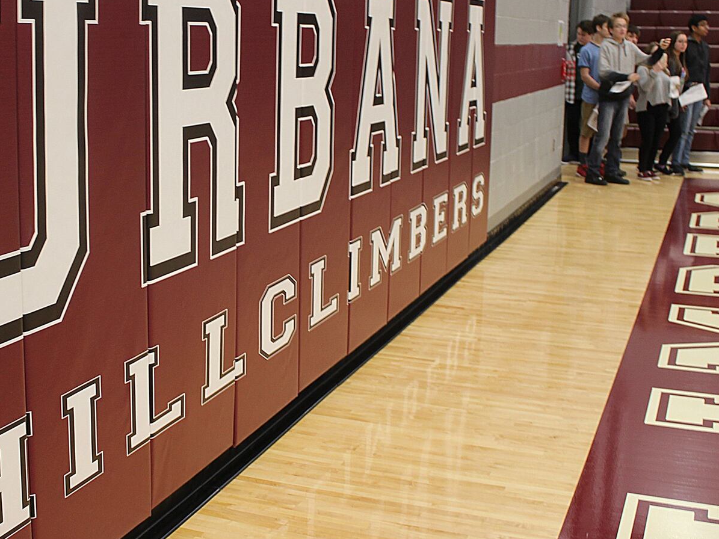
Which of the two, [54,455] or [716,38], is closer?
[54,455]

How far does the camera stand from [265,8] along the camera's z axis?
9.67 feet

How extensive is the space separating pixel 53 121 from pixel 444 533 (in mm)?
1470

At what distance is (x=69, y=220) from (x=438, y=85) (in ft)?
9.84

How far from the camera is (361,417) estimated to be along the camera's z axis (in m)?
3.50

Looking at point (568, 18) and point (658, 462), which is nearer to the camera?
point (658, 462)

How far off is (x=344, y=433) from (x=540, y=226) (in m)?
4.13

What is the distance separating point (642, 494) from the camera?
2.94 meters

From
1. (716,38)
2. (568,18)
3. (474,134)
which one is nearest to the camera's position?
(474,134)

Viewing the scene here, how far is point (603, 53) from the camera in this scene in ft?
28.2

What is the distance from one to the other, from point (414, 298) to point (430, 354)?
0.55 m

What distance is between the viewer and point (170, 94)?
2483 millimetres

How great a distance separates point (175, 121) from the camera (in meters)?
2.53

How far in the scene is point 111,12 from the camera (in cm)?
220

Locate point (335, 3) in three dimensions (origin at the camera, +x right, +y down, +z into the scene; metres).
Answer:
(-0.09, -0.94, 3.49)

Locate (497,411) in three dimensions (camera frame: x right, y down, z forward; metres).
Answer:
(0.49, 0.51, 3.58)

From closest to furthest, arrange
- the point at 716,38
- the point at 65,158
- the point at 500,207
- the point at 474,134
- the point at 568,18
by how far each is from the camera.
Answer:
the point at 65,158
the point at 474,134
the point at 500,207
the point at 568,18
the point at 716,38

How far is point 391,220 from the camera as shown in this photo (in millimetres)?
4320

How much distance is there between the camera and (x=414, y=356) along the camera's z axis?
4.20 metres

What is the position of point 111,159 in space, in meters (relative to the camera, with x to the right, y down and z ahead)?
(-0.57, -0.25, 2.27)

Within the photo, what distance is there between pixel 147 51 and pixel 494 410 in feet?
6.21

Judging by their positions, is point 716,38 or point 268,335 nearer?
point 268,335

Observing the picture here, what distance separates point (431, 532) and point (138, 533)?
77 cm
